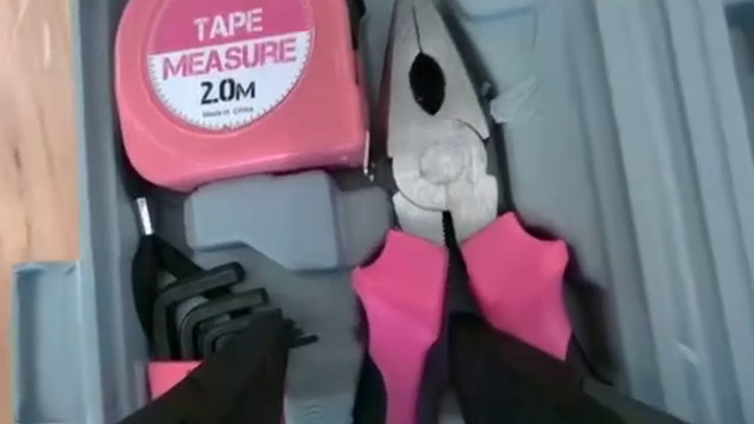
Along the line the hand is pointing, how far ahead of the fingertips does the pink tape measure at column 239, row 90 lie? 0.015 meters
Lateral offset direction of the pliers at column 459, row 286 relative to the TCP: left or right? Right
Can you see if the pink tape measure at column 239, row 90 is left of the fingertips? Yes
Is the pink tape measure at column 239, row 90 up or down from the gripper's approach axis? Up
